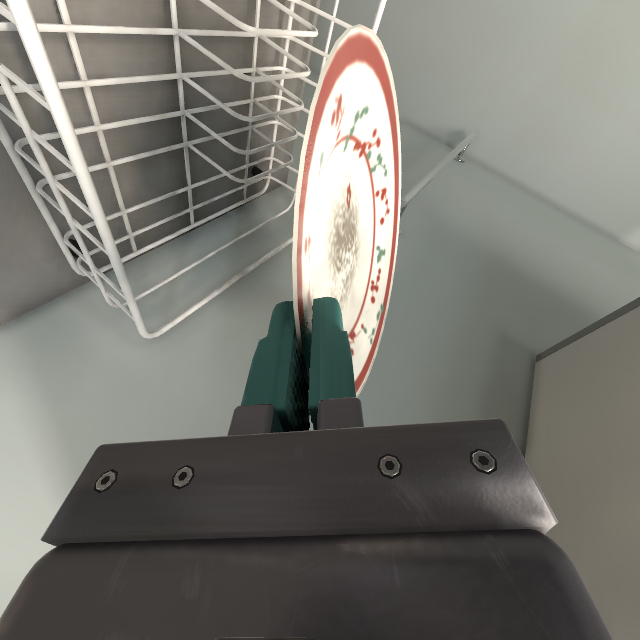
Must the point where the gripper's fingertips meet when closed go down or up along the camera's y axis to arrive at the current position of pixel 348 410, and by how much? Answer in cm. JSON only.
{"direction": "down", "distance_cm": 1.8}

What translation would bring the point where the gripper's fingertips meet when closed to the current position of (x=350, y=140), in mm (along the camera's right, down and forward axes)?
(20, -104, 27)

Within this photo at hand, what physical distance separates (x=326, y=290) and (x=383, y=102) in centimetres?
11.7

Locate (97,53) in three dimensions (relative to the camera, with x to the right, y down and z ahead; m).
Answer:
(-0.174, -0.208, 0.226)

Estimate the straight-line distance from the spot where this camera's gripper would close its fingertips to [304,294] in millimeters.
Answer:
26

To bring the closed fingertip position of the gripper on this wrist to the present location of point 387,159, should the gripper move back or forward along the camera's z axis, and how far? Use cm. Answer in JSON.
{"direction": "forward", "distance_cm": 7.7}

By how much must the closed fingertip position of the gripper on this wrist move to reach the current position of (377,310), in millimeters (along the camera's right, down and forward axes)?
(53, -14, 120)

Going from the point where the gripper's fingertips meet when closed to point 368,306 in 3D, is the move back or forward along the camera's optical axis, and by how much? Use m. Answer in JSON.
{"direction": "forward", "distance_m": 0.108}

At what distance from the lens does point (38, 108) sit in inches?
8.55

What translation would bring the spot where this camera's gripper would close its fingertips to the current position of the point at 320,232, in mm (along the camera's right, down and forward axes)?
(4, -50, 16)

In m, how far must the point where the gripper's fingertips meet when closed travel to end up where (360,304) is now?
0.11

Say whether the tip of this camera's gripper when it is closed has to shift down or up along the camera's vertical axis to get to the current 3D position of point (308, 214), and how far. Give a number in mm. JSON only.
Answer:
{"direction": "up", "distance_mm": 44}

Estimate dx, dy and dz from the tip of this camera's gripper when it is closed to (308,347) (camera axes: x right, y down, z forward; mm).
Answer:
(-1, 6, -12)

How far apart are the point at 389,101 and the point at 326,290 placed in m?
0.12

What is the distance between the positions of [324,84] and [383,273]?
6.74 inches

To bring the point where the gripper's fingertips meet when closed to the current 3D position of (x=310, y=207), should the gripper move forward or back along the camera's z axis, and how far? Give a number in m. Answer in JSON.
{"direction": "back", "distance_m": 0.024}

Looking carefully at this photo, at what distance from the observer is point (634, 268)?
798 mm

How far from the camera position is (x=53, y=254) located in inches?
11.32

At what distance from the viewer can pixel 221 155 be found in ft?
1.29

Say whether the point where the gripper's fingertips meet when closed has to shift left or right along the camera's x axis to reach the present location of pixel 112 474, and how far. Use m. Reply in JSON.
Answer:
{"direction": "left", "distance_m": 0.042}
